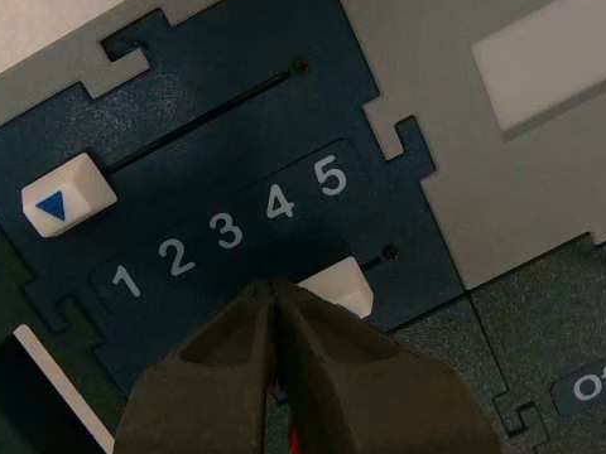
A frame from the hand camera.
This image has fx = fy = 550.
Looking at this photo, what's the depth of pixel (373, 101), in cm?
13.5 centimeters or so.
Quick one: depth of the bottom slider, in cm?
Roughly 14.4 centimeters from the viewpoint.
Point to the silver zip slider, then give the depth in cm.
There isn't a silver zip slider in this view.
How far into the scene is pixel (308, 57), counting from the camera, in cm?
12.8 centimeters from the camera.
